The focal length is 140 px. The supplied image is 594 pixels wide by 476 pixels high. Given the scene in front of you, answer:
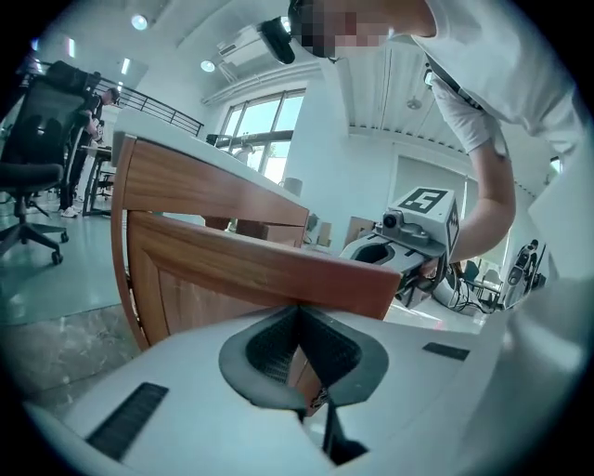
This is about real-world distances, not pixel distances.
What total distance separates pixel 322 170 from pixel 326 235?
148.4cm

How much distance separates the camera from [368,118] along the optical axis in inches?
86.96

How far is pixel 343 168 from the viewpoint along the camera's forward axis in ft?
9.348

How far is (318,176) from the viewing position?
3.043 m

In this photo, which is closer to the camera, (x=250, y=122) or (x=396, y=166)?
(x=396, y=166)

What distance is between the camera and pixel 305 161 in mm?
3125

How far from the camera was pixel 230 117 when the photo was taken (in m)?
4.542

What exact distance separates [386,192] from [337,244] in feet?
4.974

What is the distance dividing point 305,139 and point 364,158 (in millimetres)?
1487

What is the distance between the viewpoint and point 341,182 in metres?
2.890

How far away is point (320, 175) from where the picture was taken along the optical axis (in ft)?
9.938

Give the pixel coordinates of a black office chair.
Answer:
(37,140)

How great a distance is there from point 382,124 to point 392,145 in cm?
51.8

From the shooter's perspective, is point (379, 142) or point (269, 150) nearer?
point (379, 142)

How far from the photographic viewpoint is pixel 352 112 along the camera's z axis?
86.95 inches

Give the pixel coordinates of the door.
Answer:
(233, 270)

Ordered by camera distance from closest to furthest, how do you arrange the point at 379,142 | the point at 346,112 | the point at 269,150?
the point at 346,112, the point at 379,142, the point at 269,150

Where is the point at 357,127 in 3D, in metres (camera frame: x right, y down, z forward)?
(1.350, -2.422, 2.560)

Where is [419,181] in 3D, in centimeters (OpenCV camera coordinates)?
(268.6, -118.4, 239.9)
